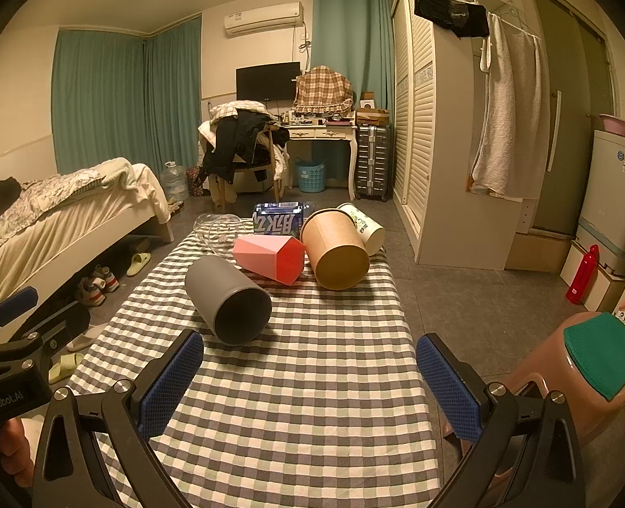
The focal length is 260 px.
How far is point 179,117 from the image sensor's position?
270.7cm

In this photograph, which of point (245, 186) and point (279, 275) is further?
point (245, 186)

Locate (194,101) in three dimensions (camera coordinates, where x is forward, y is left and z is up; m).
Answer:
(2.576, 1.484, 1.945)

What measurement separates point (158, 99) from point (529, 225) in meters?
4.213

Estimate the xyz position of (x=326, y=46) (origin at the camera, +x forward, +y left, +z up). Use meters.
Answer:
(2.038, -0.148, 2.186)

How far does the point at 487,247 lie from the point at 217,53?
3.318 metres

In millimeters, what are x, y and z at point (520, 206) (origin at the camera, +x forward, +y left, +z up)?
(1064, -1162, 274)

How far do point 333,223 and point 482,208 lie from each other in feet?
3.903

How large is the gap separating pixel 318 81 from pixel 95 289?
2.577 meters

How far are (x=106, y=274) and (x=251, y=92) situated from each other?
2332 mm

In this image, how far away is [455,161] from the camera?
1053mm

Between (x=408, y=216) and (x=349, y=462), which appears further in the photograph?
(x=408, y=216)

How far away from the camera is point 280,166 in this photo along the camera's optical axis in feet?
6.275

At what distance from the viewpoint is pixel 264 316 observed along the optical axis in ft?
0.908

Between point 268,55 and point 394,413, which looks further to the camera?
point 268,55

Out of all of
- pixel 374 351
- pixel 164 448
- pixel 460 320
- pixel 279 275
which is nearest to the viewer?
pixel 164 448

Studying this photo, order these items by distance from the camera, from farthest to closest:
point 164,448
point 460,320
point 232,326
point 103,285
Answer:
point 103,285
point 460,320
point 232,326
point 164,448

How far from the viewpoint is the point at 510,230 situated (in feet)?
3.756

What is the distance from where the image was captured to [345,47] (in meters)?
2.008

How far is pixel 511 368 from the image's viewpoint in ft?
2.243

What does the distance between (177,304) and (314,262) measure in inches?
7.71

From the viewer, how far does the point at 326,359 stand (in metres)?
0.244

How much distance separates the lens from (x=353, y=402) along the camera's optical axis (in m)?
0.199
